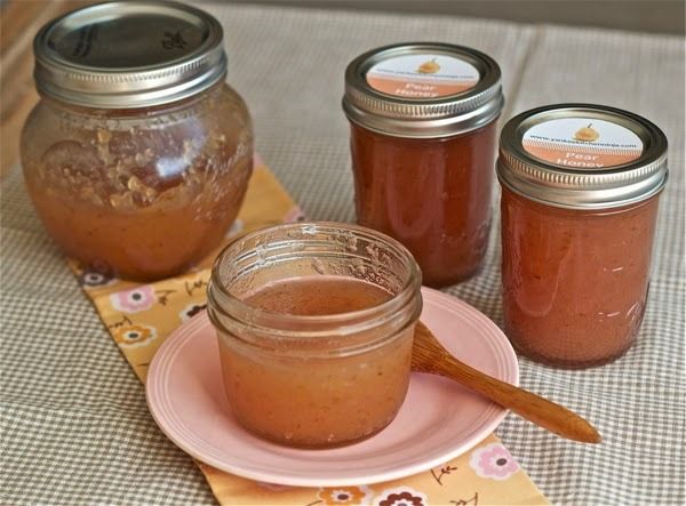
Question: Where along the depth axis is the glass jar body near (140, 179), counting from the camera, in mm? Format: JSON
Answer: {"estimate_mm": 791}

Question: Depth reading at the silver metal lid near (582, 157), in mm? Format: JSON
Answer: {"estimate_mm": 721}

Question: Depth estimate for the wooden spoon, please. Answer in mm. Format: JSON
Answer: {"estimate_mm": 699}

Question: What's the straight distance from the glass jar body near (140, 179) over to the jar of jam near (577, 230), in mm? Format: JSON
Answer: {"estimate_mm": 208}

